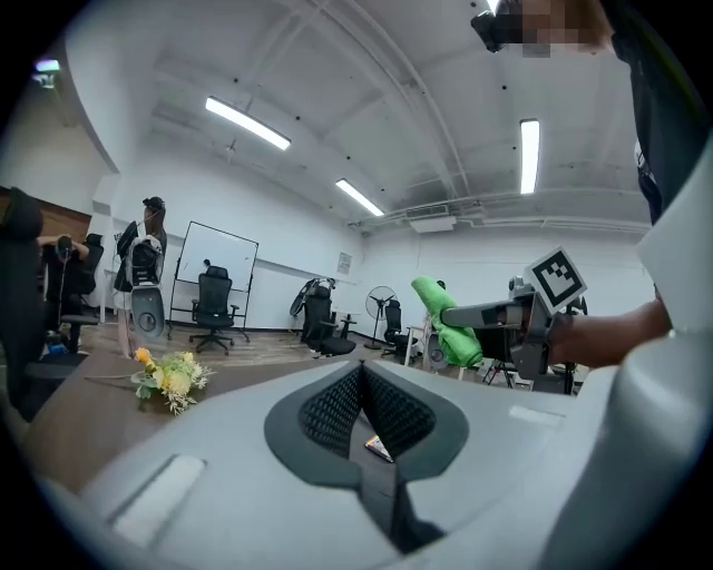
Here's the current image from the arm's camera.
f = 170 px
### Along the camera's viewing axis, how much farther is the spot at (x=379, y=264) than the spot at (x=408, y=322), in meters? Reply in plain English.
Subtracting the depth of the spot at (x=408, y=322) from that of the spot at (x=379, y=264) gives 0.81 metres.

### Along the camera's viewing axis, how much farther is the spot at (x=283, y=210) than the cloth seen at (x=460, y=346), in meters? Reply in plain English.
Subtracting the depth of the cloth seen at (x=460, y=346) from that of the spot at (x=283, y=210) gives 2.91 metres.

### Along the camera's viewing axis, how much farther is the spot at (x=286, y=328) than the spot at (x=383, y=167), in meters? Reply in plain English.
Subtracting the depth of the spot at (x=383, y=167) from that of the spot at (x=286, y=328) gives 0.75 metres.

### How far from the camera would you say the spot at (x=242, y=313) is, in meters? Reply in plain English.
The spot at (x=242, y=313) has a depth from the camera of 2.54 metres.

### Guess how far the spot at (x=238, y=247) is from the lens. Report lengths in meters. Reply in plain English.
Seen from the camera, the spot at (x=238, y=247) lies at a depth of 2.36 metres.

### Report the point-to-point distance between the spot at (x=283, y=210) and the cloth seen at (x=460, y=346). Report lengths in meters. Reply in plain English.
The spot at (x=283, y=210) and the cloth seen at (x=460, y=346) are 3.66 metres apart.

